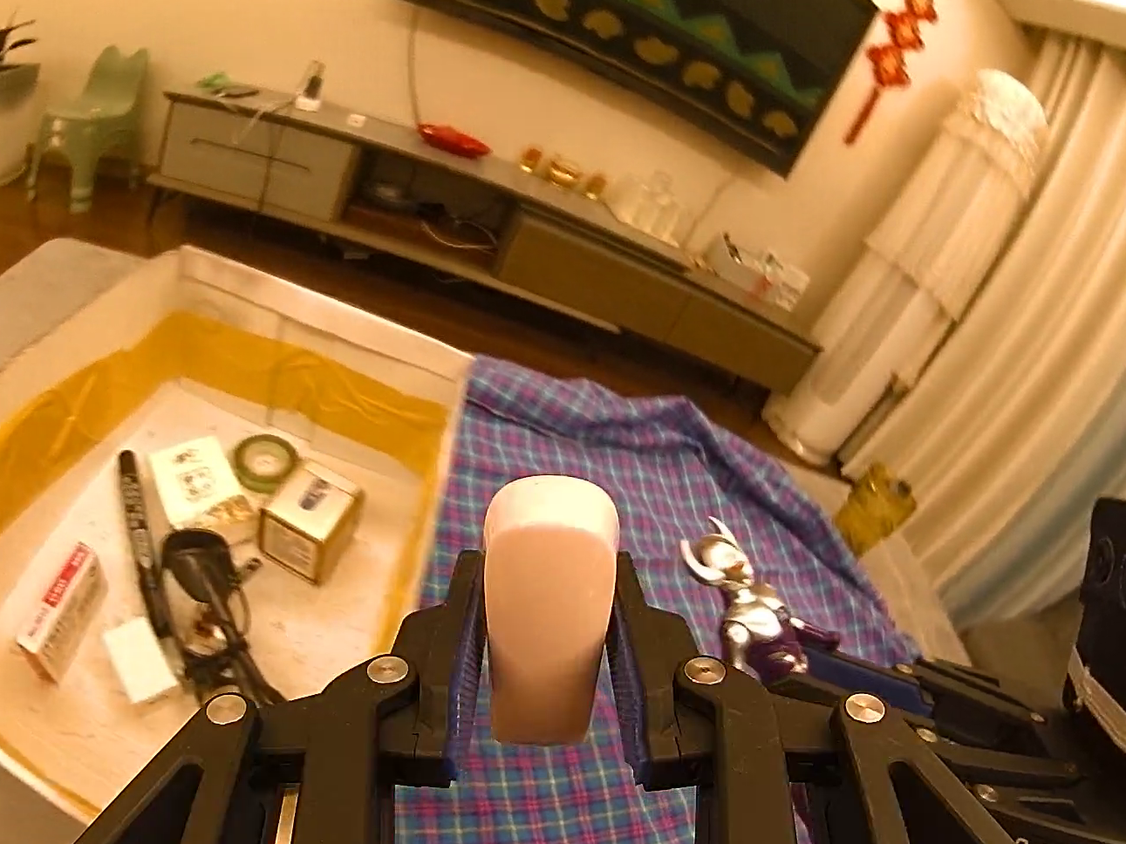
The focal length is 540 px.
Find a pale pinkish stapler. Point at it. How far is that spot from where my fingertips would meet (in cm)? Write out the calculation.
Where the fingertips would meet: at (537, 571), depth ≈ 13.1 cm
Pale pinkish stapler: at (549, 618), depth ≈ 9.7 cm
Ahead = object depth - fingertip depth = 9.7 - 13.1 = -3.4 cm
Right of the fingertips ≈ 0.2 cm
Down from the fingertips ≈ 0.0 cm
Total distance = √(ahead² + right² + down²) = √((-3.4)² + 0.2² + 0.0²) = 3.4 cm
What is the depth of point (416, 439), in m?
0.35
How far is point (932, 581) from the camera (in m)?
1.47
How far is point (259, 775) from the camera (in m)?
0.06
